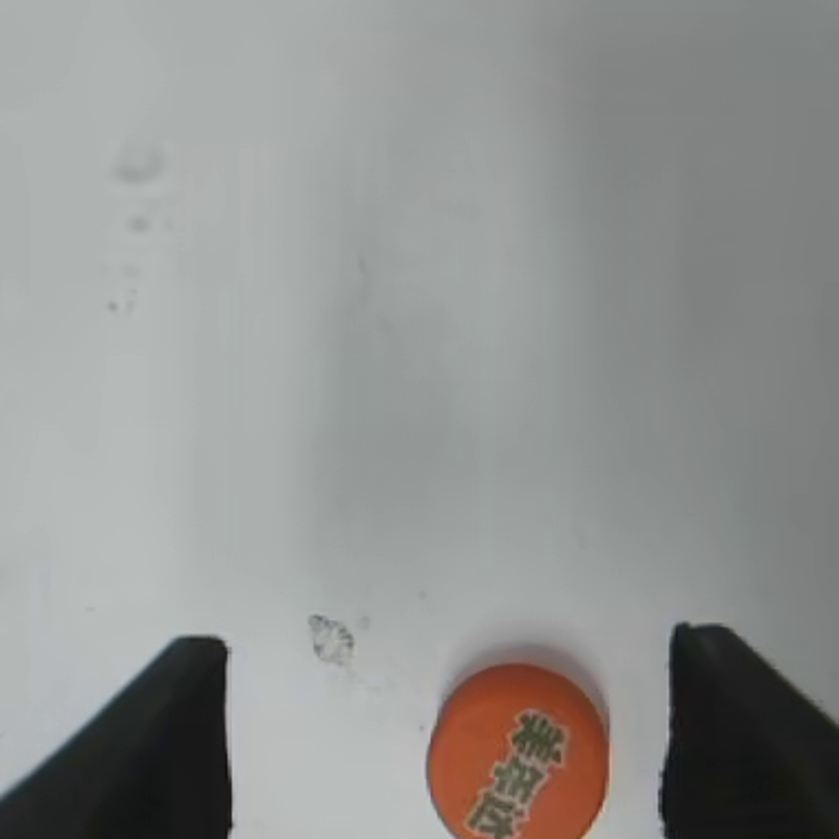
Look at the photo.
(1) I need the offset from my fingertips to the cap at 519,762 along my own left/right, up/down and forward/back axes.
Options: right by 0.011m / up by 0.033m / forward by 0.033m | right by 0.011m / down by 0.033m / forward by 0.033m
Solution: right by 0.011m / down by 0.033m / forward by 0.033m
